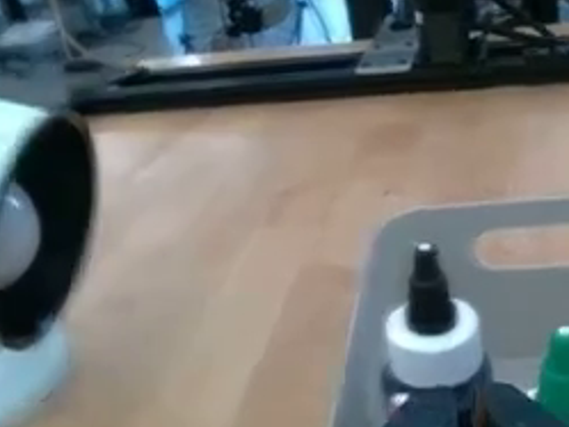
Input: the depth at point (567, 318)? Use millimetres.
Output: 305mm
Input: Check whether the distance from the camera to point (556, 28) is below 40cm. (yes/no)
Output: no
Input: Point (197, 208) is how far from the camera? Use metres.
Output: 0.543m
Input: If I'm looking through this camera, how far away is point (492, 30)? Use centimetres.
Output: 66.8cm
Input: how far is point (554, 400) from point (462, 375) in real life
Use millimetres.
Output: 43mm
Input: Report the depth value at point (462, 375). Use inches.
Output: 8.0in
